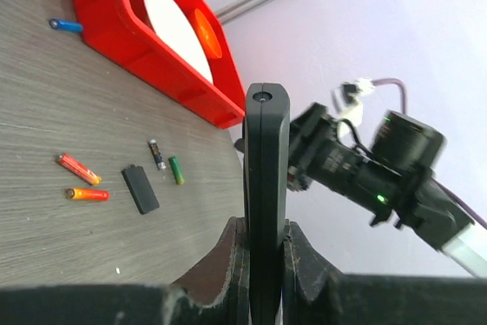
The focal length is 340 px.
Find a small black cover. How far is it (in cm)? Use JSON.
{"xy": [134, 175], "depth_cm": 39.9}
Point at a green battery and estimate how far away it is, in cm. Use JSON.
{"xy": [174, 165], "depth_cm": 49.9}
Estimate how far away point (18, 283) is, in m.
0.233
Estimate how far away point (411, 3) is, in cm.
79.6
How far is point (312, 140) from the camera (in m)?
0.412
